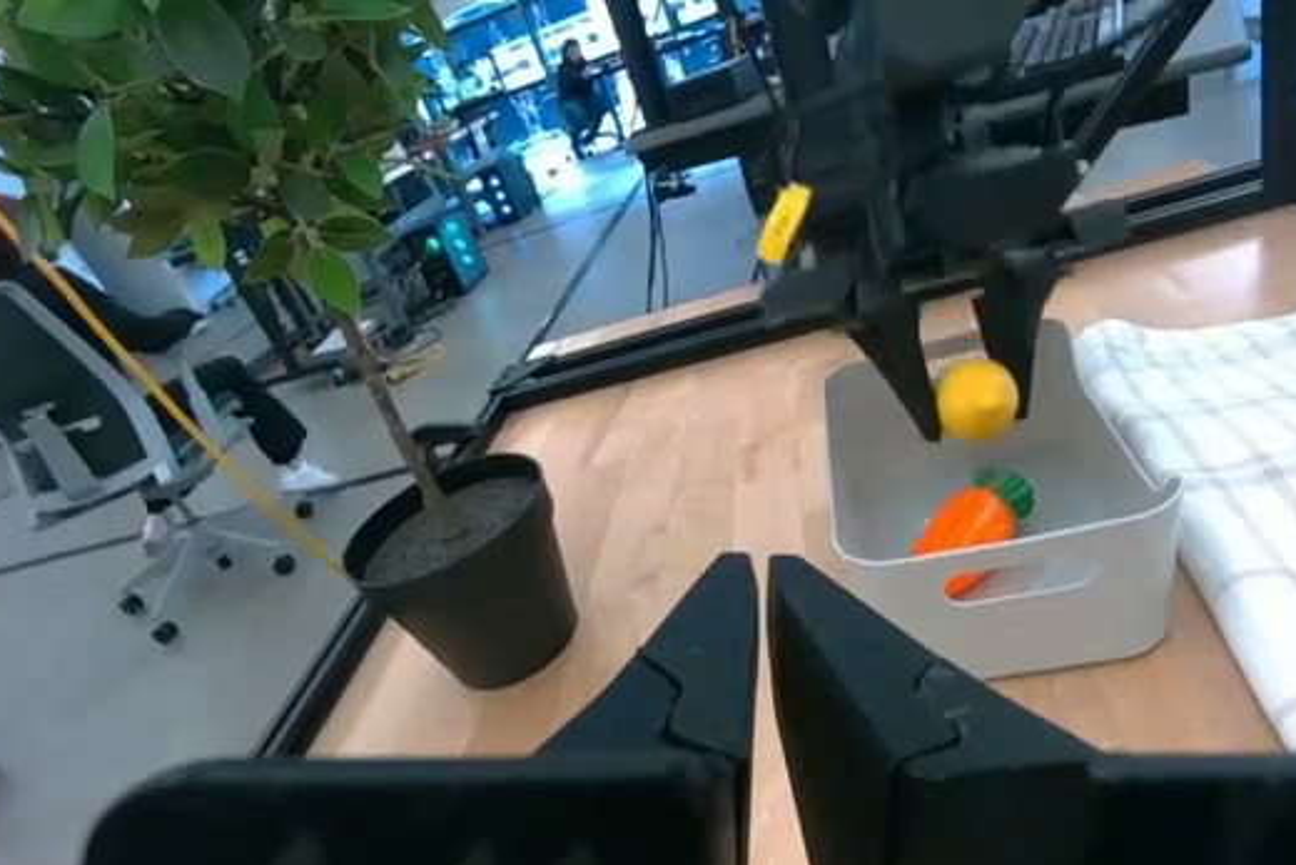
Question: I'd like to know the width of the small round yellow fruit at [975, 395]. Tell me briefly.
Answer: 3.8 centimetres, roughly.

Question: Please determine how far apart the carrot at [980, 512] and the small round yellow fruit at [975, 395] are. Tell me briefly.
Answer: Roughly 5.9 centimetres.

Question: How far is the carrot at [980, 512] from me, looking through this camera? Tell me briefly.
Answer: Maybe 40.2 centimetres.

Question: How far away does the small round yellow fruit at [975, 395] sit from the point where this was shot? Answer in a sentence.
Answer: The small round yellow fruit at [975, 395] sits about 39.3 centimetres away.

